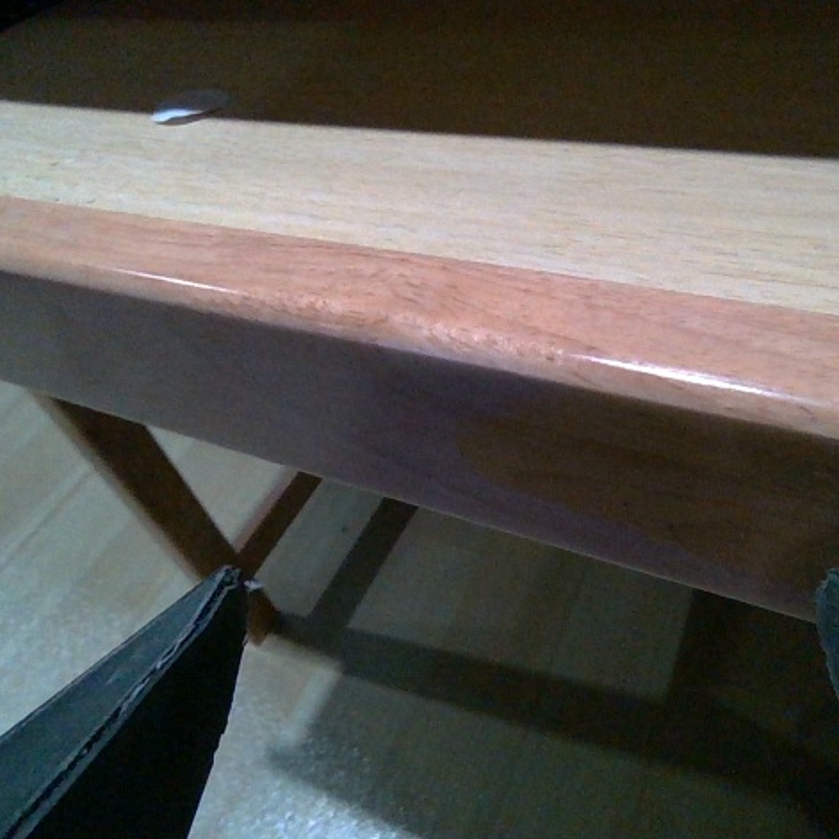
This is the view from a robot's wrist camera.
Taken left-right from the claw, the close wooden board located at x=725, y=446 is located 0.025 metres to the right.
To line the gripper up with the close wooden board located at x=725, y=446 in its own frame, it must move 0.023 metres up.
